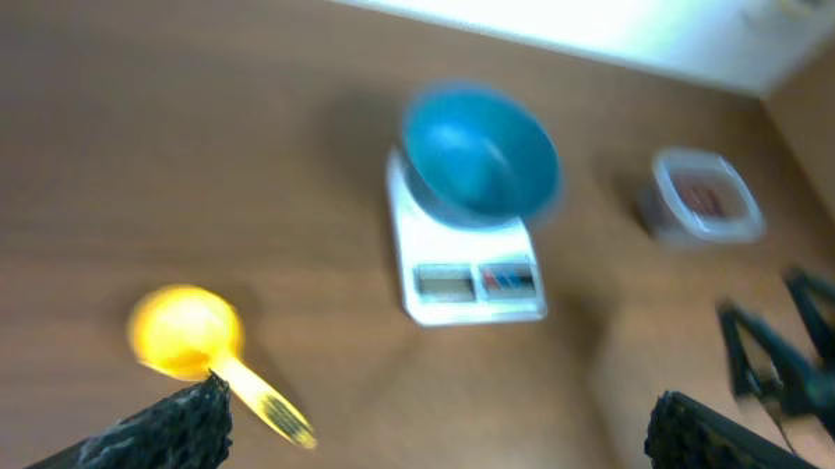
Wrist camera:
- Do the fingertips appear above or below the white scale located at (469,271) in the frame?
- Below
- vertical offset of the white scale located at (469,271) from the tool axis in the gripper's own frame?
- Down by 15.4 cm
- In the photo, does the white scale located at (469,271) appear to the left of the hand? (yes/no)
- No
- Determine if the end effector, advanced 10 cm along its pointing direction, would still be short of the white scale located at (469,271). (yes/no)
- Yes
